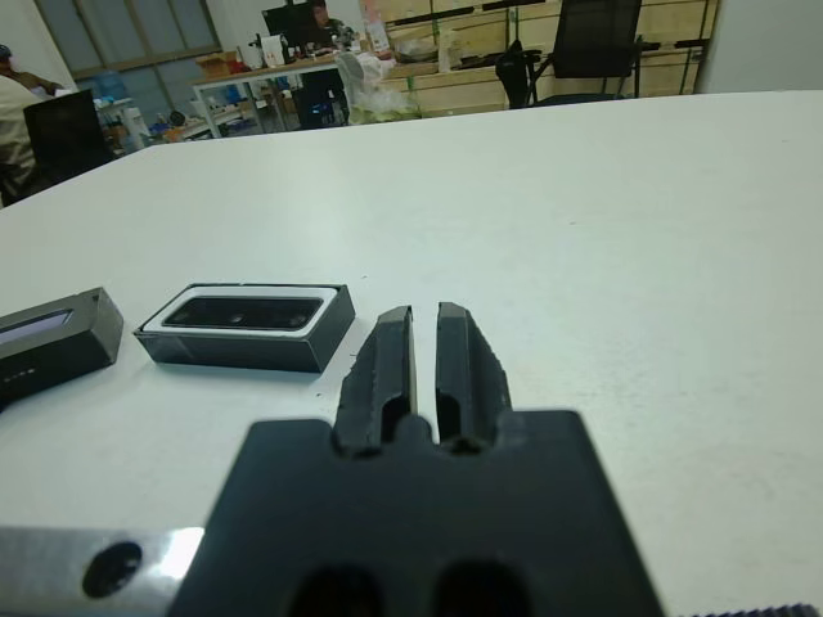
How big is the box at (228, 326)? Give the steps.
Physical size ≈ 10.7 cm
Endpoints: (142, 324), (346, 329)
Apparent size = √((346 - 142)² + (329 - 324)²) = 204 px
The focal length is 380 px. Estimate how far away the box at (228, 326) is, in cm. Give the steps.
Depth = focal length × physical size / apparent size = 380 × 10.7 / 204 = 19.9 cm
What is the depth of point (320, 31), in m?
3.013
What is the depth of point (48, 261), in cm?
36.5
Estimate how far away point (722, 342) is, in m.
0.165
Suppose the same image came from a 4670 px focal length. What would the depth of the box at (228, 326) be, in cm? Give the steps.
Depth = focal length × physical size / apparent size = 4670 × 10.7 / 204 = 244.9 cm
